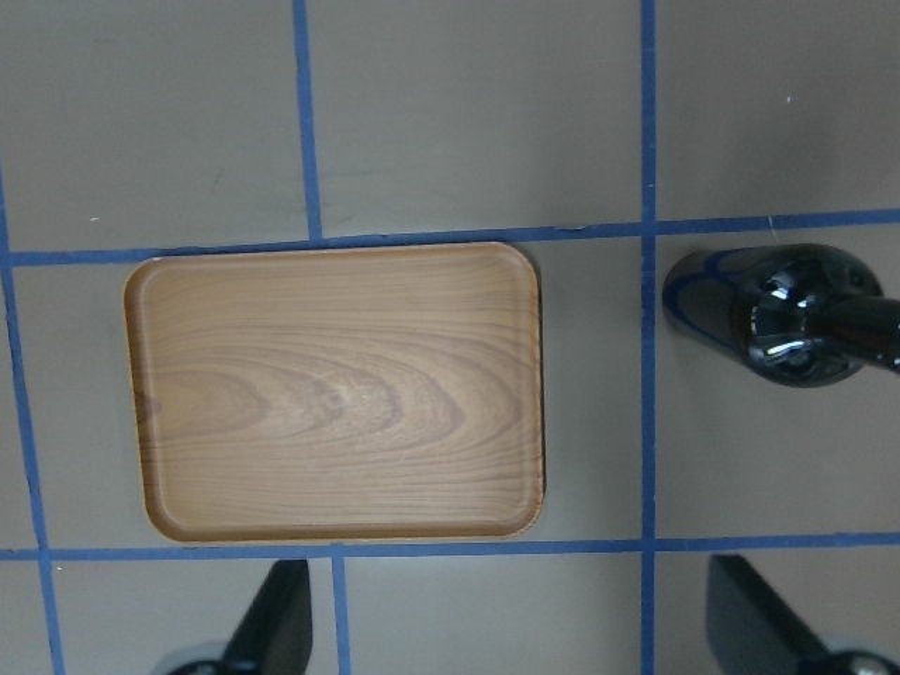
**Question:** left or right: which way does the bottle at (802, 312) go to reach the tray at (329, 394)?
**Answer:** left

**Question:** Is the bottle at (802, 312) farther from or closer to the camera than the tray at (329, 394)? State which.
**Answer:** closer

